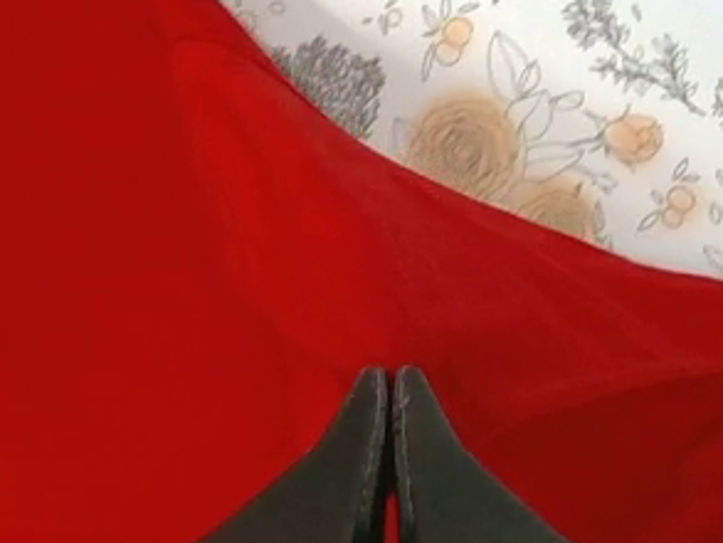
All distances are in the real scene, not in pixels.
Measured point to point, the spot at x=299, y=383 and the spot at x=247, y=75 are eleven centimetres apart.
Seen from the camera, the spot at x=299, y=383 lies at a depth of thirty-three centimetres.
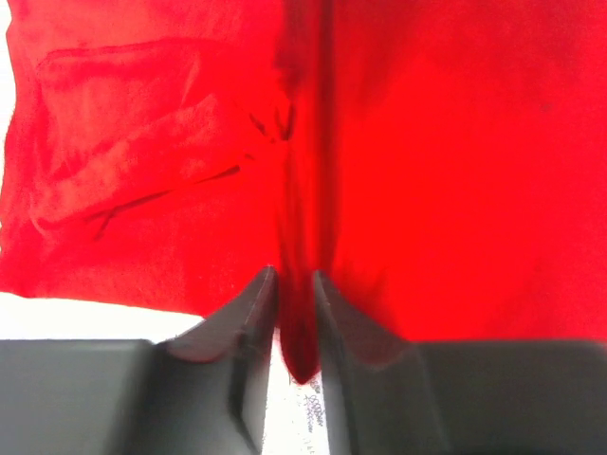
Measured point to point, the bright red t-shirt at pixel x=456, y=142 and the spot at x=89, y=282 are twenty centimetres apart.
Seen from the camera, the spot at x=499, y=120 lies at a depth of fourteen centimetres.
